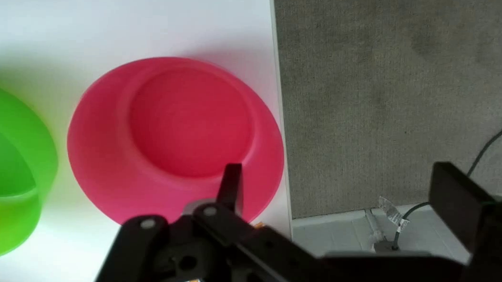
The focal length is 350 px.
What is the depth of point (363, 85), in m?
1.010
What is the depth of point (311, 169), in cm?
112.5
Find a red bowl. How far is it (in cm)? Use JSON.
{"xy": [177, 127], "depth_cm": 23.6}
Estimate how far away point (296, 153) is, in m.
1.097
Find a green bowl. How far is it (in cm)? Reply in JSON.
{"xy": [3, 170], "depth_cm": 24.7}
